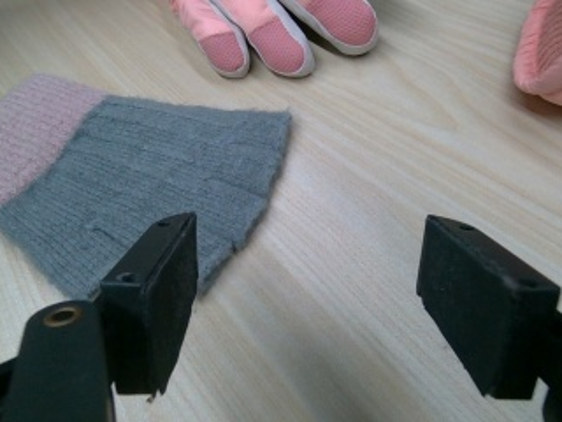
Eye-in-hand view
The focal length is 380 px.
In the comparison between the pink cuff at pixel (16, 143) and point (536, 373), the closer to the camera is point (536, 373).
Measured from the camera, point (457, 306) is 8.3 cm away.
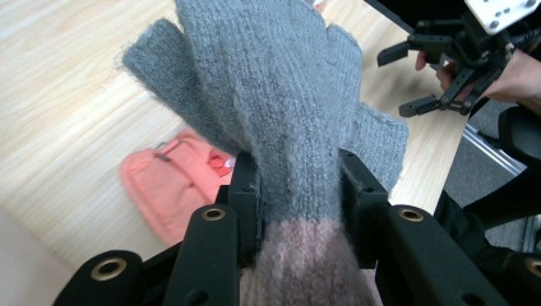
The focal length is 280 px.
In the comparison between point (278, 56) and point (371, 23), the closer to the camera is point (278, 56).
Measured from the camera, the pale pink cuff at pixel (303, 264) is 7.2 cm away.
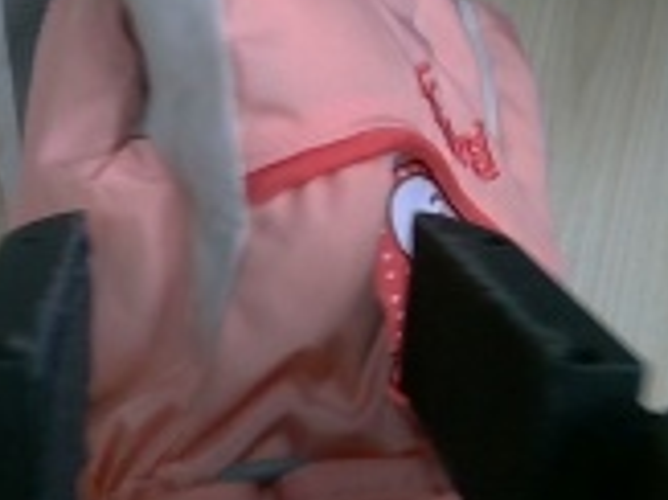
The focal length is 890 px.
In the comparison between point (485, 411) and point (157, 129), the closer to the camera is point (485, 411).
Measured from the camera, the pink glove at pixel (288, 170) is 9.7 cm away.
